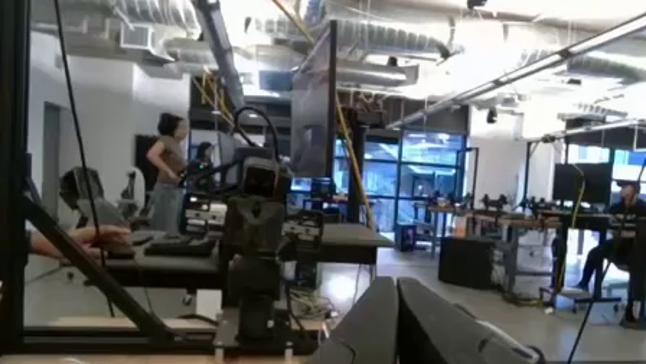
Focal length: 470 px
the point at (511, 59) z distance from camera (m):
5.26
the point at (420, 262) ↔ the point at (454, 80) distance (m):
2.23
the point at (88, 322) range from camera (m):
0.80
